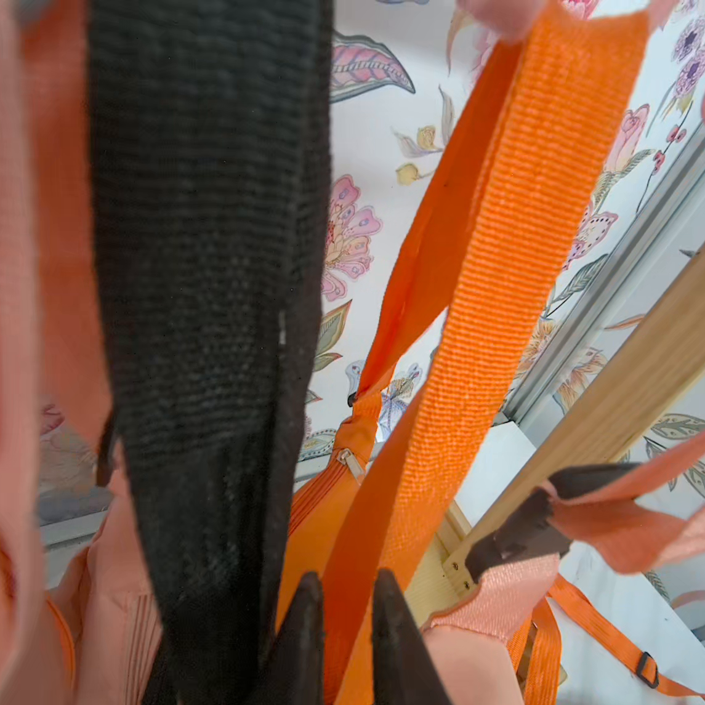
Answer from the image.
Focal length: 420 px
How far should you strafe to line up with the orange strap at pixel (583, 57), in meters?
0.045 m right to line up with the orange strap at pixel (583, 57).
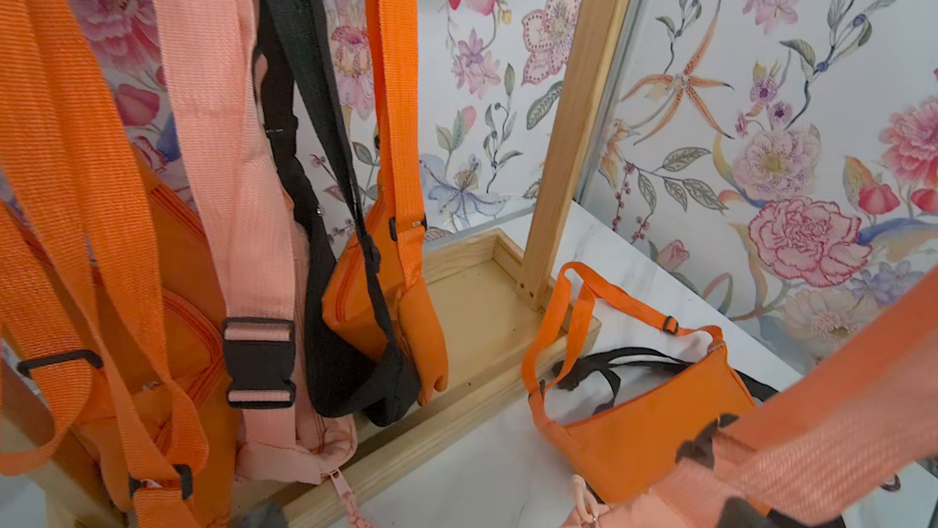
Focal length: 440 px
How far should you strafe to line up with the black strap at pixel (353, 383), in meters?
0.132 m left to line up with the black strap at pixel (353, 383).
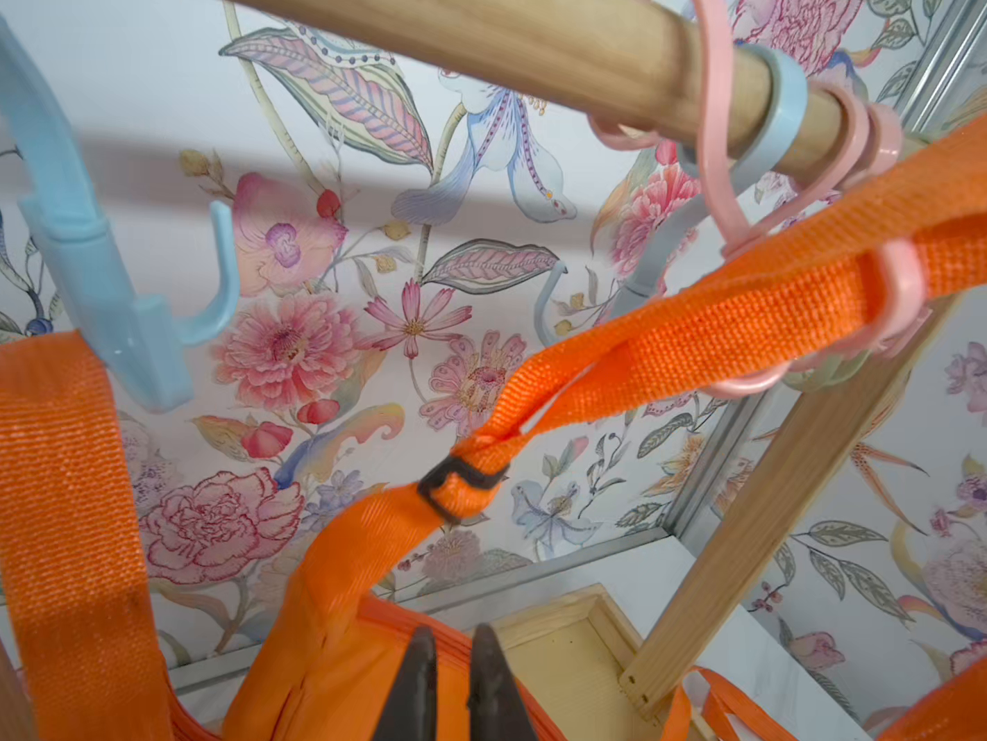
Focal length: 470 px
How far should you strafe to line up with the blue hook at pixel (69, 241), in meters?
0.074 m left to line up with the blue hook at pixel (69, 241).
